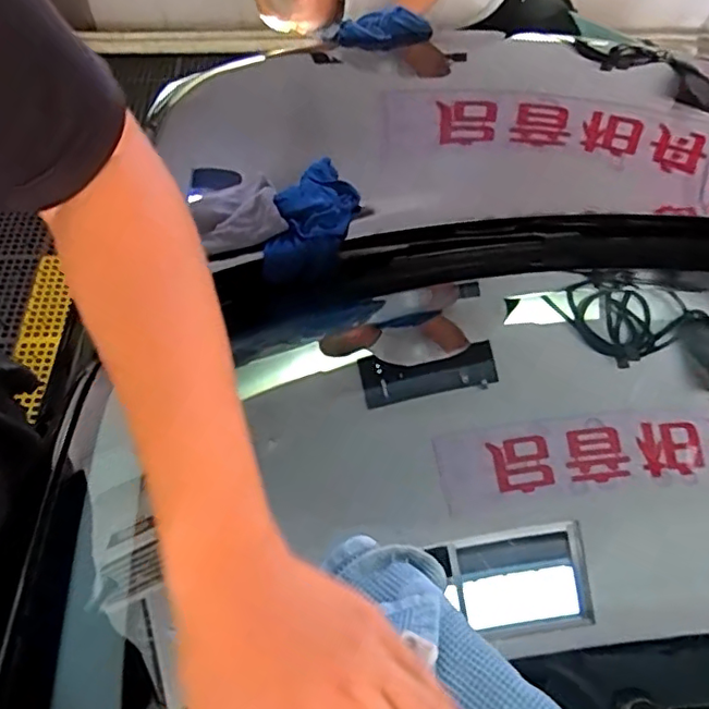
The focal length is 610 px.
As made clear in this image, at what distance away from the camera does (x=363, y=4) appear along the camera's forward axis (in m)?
1.68

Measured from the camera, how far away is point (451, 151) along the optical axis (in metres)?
2.76

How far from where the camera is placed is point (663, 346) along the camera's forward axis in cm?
127.0

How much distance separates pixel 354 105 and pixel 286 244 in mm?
917

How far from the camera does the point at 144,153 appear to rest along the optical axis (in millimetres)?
348

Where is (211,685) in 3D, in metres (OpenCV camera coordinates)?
(-0.063, 0.144, 0.264)

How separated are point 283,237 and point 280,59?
3.394ft

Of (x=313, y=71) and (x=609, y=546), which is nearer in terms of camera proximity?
(x=609, y=546)

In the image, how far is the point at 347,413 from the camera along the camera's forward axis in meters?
1.62

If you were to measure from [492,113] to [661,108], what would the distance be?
19.32 inches

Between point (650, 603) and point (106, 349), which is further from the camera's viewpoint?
point (650, 603)

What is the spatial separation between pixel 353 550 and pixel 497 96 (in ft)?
5.87

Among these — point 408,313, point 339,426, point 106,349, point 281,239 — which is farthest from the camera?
point 339,426

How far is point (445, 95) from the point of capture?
6.253 ft

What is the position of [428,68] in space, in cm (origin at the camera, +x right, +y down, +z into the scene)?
(18.5, -72.8, 157.0)

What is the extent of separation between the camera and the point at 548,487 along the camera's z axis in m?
1.41

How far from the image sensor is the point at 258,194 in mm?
1019

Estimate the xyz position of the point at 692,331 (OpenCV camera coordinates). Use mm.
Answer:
(658, -45, 1228)

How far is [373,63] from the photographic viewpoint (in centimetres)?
159.1

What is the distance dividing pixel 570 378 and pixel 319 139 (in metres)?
1.04

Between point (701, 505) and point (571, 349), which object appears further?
point (571, 349)

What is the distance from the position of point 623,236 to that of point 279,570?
96.8cm

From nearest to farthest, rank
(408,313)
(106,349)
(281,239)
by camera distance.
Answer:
(106,349) → (281,239) → (408,313)
